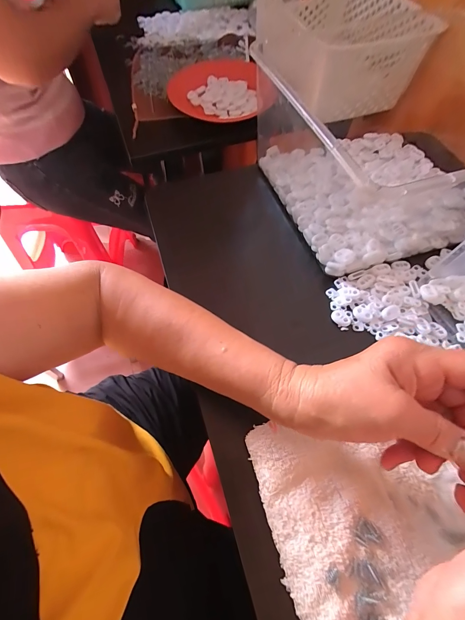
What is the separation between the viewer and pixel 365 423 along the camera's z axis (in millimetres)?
184

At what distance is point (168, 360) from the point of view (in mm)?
259

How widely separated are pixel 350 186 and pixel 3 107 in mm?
706

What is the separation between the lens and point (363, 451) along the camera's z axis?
269mm

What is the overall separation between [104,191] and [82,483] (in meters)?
0.783

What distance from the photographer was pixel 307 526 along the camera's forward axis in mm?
230

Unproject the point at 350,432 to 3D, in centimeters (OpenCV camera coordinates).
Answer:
(7.4, 8.0, 19.2)

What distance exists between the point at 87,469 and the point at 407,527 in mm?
259

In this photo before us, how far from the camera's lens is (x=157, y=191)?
48.5cm

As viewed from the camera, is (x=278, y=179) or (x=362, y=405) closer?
(x=362, y=405)

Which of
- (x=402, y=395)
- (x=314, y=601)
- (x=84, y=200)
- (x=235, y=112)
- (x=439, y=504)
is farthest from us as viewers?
(x=84, y=200)

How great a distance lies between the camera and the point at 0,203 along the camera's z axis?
0.793 meters

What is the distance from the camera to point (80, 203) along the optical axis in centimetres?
79.2

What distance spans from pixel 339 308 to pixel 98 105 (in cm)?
99.6

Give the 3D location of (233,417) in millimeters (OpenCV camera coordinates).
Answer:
(-2, 203, 536)

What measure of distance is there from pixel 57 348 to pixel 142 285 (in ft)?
0.313

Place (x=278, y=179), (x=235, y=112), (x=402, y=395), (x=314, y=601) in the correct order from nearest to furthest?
1. (x=402, y=395)
2. (x=314, y=601)
3. (x=278, y=179)
4. (x=235, y=112)

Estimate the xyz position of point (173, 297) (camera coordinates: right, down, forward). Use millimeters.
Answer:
(-58, -9, 278)

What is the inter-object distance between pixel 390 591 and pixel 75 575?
0.227 meters

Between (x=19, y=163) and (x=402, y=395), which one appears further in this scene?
(x=19, y=163)

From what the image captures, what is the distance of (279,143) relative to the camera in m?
0.583

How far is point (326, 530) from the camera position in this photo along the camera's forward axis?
23.0cm

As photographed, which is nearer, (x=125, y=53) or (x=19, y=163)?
(x=19, y=163)
